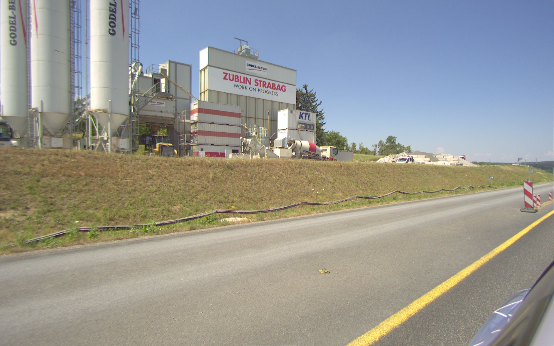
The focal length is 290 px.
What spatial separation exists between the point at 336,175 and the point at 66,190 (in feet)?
49.6

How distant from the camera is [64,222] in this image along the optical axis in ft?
27.2

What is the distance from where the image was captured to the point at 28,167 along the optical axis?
9638 mm

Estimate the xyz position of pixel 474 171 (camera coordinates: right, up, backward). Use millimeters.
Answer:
(27907, -221, -39758)

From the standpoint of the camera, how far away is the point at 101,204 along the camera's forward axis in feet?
31.2

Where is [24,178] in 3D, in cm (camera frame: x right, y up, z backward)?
(-802, -26, -922)

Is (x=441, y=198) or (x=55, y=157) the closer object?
(x=55, y=157)

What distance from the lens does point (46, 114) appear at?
23.5 metres

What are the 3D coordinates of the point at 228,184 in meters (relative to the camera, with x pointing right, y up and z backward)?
(-2.16, -0.68, -13.76)

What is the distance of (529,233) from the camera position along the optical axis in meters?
7.03

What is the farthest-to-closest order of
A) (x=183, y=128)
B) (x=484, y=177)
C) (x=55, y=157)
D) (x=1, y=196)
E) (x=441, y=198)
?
(x=484, y=177), (x=183, y=128), (x=441, y=198), (x=55, y=157), (x=1, y=196)

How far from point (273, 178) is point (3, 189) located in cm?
1086

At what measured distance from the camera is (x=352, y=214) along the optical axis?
10145 millimetres

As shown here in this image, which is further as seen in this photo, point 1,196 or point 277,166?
point 277,166

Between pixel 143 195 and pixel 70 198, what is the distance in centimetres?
222

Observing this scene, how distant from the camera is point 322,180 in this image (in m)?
18.0

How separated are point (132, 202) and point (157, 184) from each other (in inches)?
62.9

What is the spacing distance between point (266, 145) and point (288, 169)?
2351 centimetres

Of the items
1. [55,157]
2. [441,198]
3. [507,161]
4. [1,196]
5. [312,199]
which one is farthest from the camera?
[507,161]

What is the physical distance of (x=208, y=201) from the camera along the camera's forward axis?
470 inches

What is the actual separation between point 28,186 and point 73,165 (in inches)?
66.3

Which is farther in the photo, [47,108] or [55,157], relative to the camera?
[47,108]

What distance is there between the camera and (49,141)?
23.6 m
